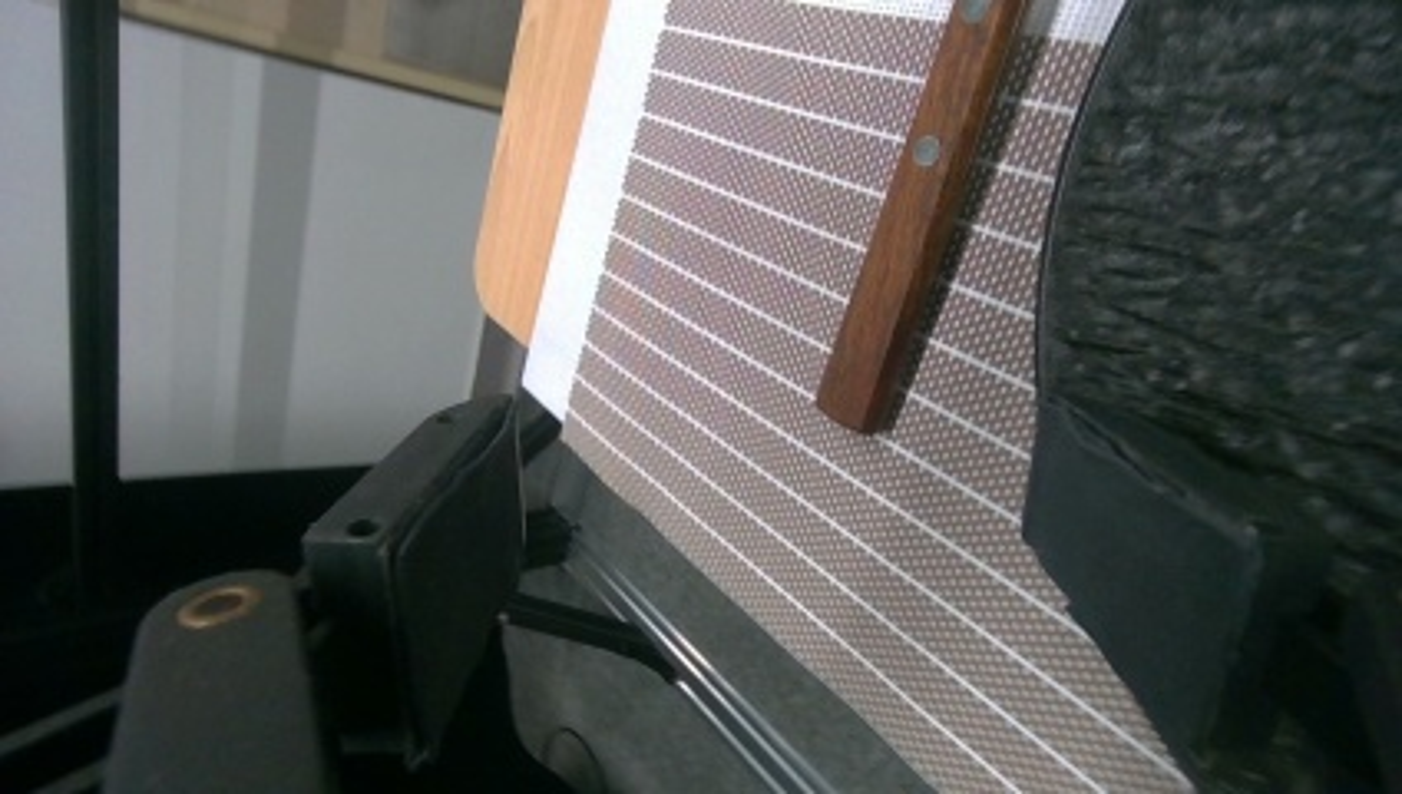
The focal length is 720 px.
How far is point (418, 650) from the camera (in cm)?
6.9
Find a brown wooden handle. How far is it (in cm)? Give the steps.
Location: (867, 358)
Edges: (886, 197), (952, 219)
Apparent size = √((952 − 886)² + (219 − 197)²) = 70 px
Physical size ≈ 1.4 cm
Depth = focal length × physical size ÷ apparent size = 720 × 1.4 ÷ 70 = 14.4 cm
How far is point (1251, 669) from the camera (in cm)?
6.4
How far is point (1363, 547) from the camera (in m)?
0.097
